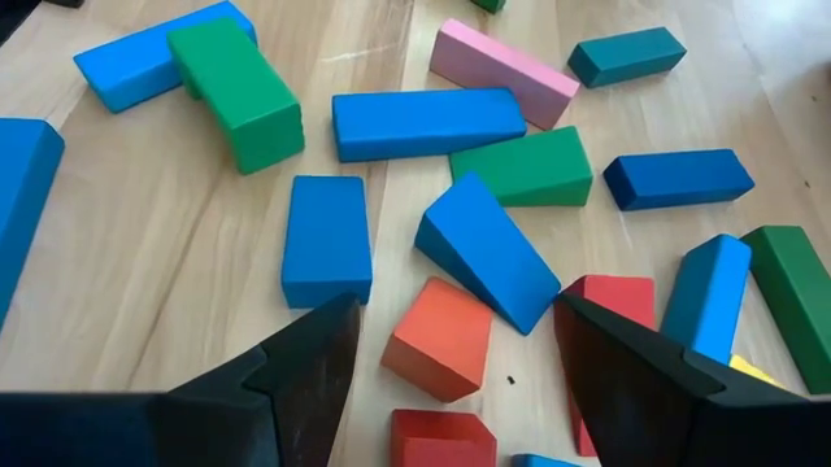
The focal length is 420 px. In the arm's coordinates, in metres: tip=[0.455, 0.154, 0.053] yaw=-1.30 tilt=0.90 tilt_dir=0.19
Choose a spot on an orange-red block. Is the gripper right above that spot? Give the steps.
Orange-red block: at (440, 340)
Going straight down, the gripper lands at: (445, 333)
Error right in the picture ≈ -0.002 m
Error up in the picture ≈ -0.003 m
Picture right, in the arm's axes = (cos(yaw), sin(yaw)) = (cos(-1.30), sin(-1.30)) = (0.267, -0.964)
Picture up, in the arm's axes = (-sin(yaw), cos(yaw)) = (0.964, 0.267)
Move = error right × picture right + error up × picture up = -0.002 × (0.267, -0.964) + (-0.003) × (0.964, 0.267) = (-0.003, 0.001) m
Goal = tip + move = (0.455, 0.154) + (-0.003, 0.001) = (0.452, 0.155) m
Length of the move = √((-0.003)² + 0.001²) = 0.003 m
Lined up (within 0.02 m)? 0.003 < 0.02, so yes
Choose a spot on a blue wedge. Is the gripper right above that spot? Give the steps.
Blue wedge: at (487, 253)
Going straight down, the gripper lands at: (445, 333)
Error right in the picture ≈ 0.021 m
Error up in the picture ≈ 0.037 m
Picture right, in the arm's axes = (cos(yaw), sin(yaw)) = (cos(-1.30), sin(-1.30)) = (0.267, -0.964)
Picture up, in the arm's axes = (-sin(yaw), cos(yaw)) = (0.964, 0.267)
Move = error right × picture right + error up × picture up = 0.021 × (0.267, -0.964) + 0.037 × (0.964, 0.267) = (0.041, -0.010) m
Goal = tip + move = (0.455, 0.154) + (0.041, -0.010) = (0.496, 0.144) m
Length of the move = √(0.041² + (-0.010)²) = 0.042 m
Lined up (within 0.02 m)? 0.042 ≥ 0.02, so no
